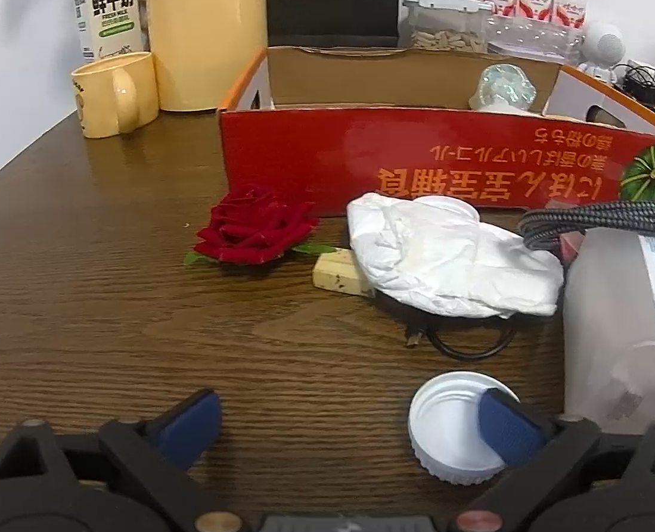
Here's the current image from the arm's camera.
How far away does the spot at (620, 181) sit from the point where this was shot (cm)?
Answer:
25 cm
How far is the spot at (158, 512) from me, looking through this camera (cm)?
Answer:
6 cm
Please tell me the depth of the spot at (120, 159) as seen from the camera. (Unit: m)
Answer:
0.37 m
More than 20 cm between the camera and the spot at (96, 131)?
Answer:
Yes
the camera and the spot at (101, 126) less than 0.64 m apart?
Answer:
Yes
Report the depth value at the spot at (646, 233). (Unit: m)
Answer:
0.14 m
